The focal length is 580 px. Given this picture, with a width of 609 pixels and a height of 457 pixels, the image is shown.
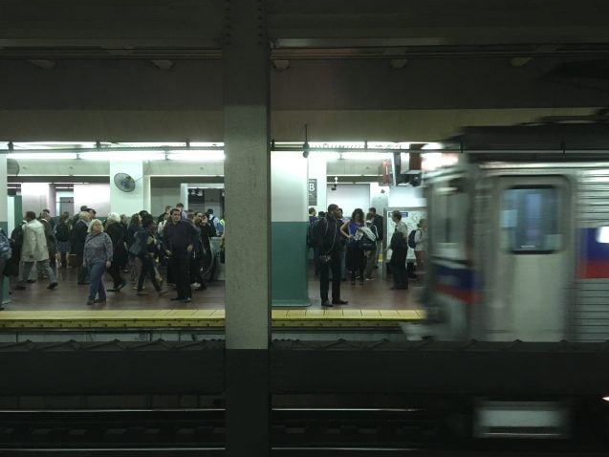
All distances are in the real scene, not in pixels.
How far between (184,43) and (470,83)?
15.3 ft

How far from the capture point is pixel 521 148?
4.98 m

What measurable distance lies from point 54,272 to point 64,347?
12037 millimetres

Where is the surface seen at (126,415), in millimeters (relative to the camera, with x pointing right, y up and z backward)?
(-1874, -1972, -6202)

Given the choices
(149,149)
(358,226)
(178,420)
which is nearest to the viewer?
(178,420)

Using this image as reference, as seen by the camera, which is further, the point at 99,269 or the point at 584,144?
the point at 99,269

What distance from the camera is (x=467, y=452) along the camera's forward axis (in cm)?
469

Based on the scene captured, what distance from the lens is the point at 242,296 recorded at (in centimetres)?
344

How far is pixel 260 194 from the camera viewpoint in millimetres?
3398

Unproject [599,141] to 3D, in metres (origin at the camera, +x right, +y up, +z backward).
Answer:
(2.53, 0.75, -4.95)

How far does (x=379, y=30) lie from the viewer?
3.35 m

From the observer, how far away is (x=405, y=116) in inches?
310

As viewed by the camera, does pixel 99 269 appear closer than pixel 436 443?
No

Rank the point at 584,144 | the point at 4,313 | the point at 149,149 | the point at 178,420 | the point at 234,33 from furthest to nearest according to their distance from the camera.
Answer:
the point at 4,313 > the point at 149,149 > the point at 178,420 > the point at 584,144 > the point at 234,33

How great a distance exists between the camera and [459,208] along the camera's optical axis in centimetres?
528

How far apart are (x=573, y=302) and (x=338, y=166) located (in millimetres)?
14806

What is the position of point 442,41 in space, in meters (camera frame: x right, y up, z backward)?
(0.81, 1.09, -3.41)

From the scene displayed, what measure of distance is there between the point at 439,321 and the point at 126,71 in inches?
203

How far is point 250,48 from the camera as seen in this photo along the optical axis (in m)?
3.35

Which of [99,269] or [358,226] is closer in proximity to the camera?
[99,269]

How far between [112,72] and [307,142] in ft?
8.91

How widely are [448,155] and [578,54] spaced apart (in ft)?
5.14

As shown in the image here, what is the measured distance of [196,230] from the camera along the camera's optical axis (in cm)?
1196
